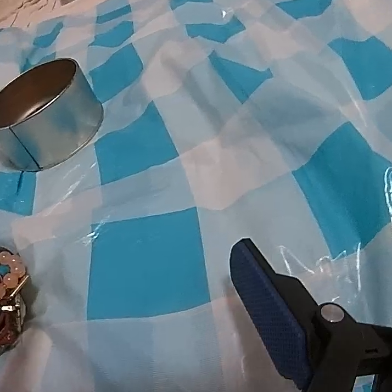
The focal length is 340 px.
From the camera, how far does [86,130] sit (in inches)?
10.28

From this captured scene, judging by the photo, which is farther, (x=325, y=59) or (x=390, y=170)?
(x=325, y=59)

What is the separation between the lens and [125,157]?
9.20 inches

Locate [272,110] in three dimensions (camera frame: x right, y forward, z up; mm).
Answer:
(47, 193, 48)

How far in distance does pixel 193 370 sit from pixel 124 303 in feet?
0.149

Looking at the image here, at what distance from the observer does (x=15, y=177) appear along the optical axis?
0.256 metres

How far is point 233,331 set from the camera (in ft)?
0.435

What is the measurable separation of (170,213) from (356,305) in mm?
106

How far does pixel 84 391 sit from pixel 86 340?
25 millimetres

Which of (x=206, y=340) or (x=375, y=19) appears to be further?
(x=375, y=19)

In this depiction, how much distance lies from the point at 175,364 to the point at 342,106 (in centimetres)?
17.6

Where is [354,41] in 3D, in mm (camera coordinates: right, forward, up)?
(135, 230, 114)

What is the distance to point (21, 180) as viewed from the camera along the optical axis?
0.253 m

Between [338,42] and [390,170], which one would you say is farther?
[338,42]

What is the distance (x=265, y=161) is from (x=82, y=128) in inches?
6.00

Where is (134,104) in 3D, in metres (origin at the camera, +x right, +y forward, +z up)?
(-0.048, 0.265, 0.074)

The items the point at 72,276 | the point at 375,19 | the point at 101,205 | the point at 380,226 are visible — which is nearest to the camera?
the point at 380,226

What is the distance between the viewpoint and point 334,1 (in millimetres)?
258

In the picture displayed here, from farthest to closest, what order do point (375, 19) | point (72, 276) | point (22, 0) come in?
point (22, 0), point (375, 19), point (72, 276)

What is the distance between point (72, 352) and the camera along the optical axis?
13.7cm

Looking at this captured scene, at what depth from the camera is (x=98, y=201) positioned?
0.214 metres

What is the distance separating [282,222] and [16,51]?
0.390 m

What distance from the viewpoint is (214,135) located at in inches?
8.55
